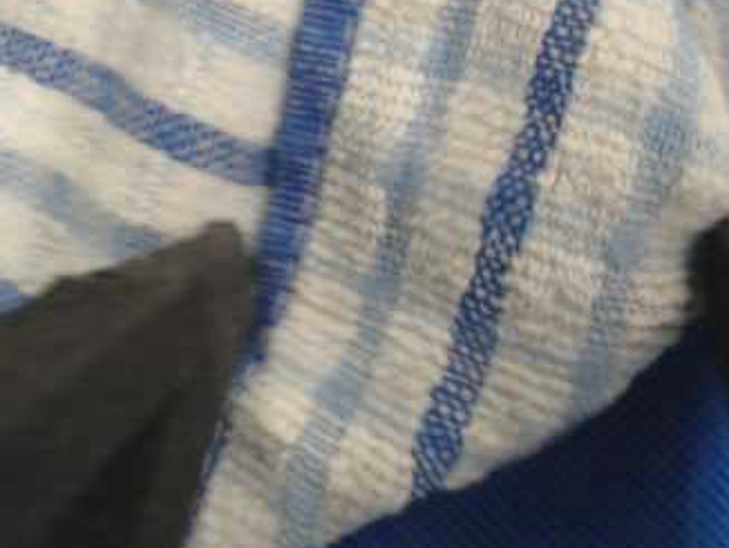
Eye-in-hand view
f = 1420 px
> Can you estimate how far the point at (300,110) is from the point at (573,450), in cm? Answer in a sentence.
I'd say 5.7 centimeters.
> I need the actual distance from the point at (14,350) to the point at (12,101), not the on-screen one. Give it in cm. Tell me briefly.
5.6 centimeters or so.
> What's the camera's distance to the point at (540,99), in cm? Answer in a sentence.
It's roughly 15.2 centimeters from the lens.
